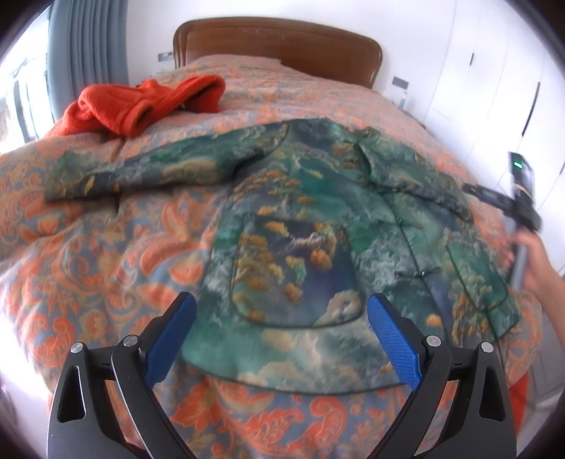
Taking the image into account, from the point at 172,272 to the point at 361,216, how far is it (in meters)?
0.28

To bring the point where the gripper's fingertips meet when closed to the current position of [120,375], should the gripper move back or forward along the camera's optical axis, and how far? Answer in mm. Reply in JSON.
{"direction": "back", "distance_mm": 86}

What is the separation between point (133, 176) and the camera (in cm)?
27.9

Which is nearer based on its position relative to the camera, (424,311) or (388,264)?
(424,311)

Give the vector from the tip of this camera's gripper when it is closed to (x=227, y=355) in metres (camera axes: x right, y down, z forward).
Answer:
(-0.047, 0.073, 0.037)

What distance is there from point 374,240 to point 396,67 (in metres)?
2.20

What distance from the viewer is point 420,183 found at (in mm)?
387

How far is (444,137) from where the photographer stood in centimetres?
153.0

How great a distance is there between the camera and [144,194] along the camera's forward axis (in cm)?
30.7

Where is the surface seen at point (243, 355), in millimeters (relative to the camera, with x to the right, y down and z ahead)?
(-33, 107, 169)

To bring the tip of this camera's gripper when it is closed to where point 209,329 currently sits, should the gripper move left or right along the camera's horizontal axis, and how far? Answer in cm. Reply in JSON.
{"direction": "left", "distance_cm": 6.7}

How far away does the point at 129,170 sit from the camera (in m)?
0.29

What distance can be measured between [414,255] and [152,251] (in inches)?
14.12

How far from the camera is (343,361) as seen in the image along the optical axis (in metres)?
0.17

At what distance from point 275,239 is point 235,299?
89 mm

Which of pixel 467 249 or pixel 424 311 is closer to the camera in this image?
pixel 424 311

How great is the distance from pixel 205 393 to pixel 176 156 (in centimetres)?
38.2

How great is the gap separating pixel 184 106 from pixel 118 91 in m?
0.25

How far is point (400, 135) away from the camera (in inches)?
26.44

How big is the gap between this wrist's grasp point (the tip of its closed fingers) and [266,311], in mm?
81

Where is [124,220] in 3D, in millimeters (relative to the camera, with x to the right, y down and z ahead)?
(-246, -21, 278)

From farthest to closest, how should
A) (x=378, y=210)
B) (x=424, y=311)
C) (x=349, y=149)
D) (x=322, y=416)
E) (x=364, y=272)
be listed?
(x=349, y=149)
(x=378, y=210)
(x=364, y=272)
(x=424, y=311)
(x=322, y=416)

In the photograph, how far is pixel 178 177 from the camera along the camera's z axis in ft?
1.04

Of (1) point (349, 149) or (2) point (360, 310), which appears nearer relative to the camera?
(2) point (360, 310)

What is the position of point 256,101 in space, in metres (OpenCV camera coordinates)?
(-0.100, -0.540, 0.767)

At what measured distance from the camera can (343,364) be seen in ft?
0.55

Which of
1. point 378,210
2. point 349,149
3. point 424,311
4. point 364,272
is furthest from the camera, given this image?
point 349,149
